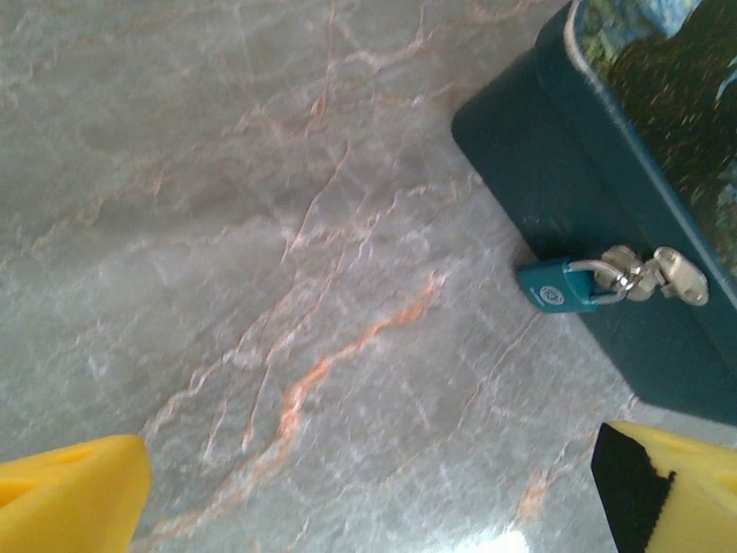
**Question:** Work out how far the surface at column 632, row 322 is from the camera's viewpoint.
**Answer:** 0.180 meters

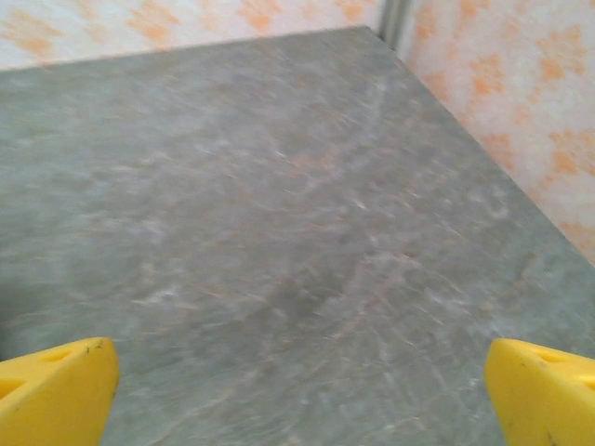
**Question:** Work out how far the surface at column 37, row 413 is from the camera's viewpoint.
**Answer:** 0.067 meters

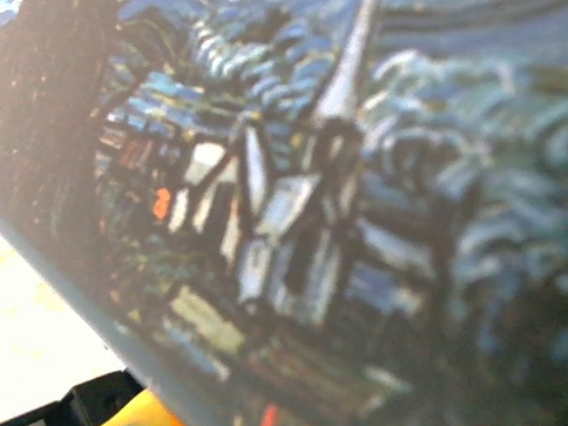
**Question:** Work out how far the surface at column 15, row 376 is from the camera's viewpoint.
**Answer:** 0.622 meters

